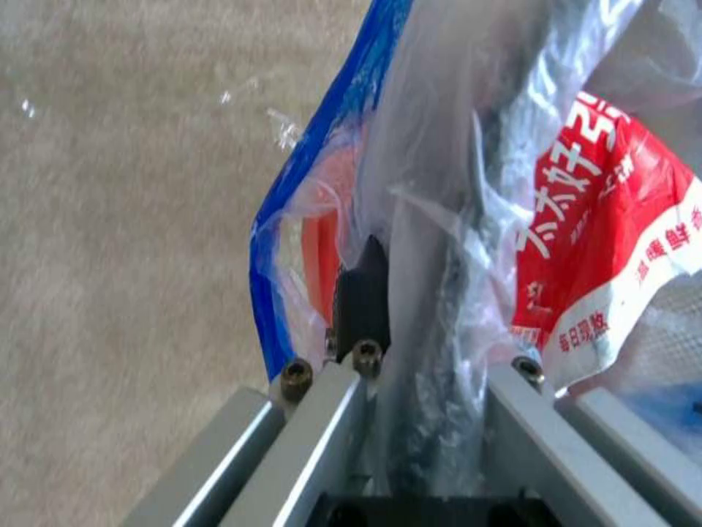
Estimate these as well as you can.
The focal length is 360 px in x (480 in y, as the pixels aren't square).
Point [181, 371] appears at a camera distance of 45cm.
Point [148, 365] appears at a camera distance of 44cm.
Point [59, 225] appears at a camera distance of 40cm.
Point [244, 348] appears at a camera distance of 48cm.
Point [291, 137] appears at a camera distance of 51cm.
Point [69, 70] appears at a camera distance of 41cm.
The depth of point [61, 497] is 39cm.
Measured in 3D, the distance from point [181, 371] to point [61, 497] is 15cm.
